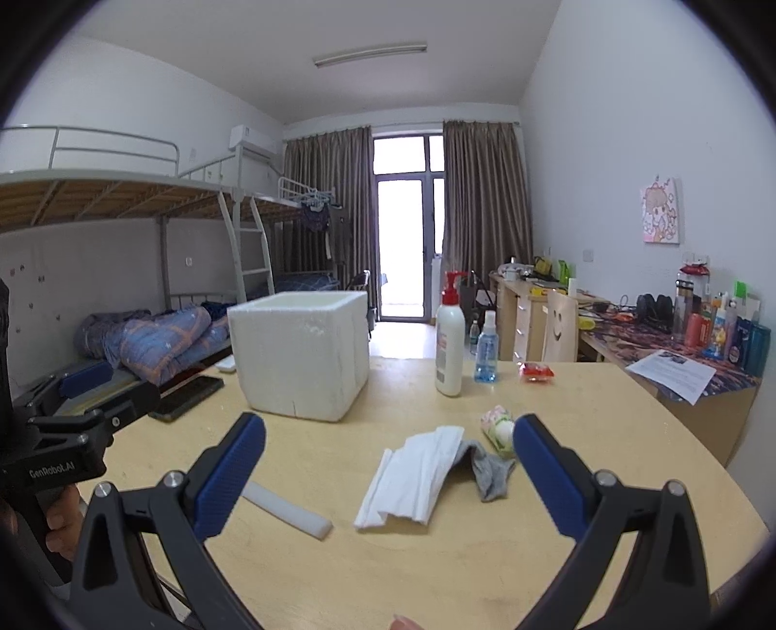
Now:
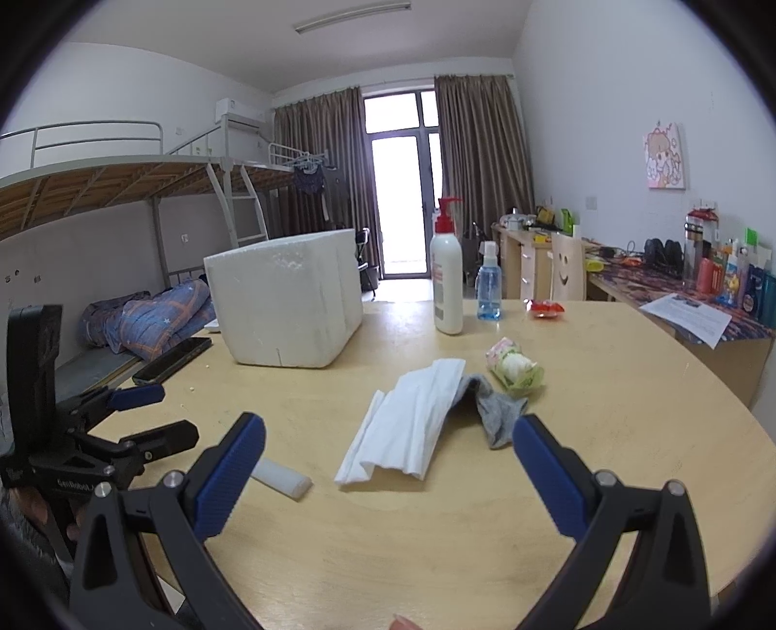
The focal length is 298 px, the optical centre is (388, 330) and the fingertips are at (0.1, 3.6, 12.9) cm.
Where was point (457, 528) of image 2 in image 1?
[454, 563]
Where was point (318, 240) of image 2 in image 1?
[339, 308]
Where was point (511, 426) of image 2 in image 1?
[501, 481]
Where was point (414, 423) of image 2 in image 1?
[421, 481]
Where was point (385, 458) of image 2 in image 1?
[397, 509]
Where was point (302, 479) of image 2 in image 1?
[324, 522]
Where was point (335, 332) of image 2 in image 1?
[347, 391]
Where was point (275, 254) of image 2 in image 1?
[299, 318]
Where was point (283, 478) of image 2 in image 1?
[307, 520]
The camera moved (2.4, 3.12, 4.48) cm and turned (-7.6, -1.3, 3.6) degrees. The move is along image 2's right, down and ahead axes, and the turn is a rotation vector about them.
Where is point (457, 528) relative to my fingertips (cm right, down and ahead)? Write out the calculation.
Same point in image 1: (454, 563)
Lens distortion: too large to triangulate
Depth ≈ 15.7 cm
Right of the camera ≈ 4.4 cm
Down from the camera ≈ 12.8 cm
From the fingertips = (right, down, depth) − fingertips = (4.4, 12.8, 15.7) − (0.1, 3.6, 12.9) = (4.3, 9.2, 2.8) cm
Between the fingers? no
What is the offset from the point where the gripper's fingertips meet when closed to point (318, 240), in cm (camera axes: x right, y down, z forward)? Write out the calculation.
Same point in image 1: (339, 308)
Lens distortion: too large to triangulate
Depth ≈ 32.9 cm
Right of the camera ≈ -8.2 cm
Down from the camera ≈ -10.4 cm
From the fingertips = (right, down, depth) − fingertips = (-8.2, -10.4, 32.9) − (0.1, 3.6, 12.9) = (-8.3, -14.0, 20.0) cm
Between the fingers? no
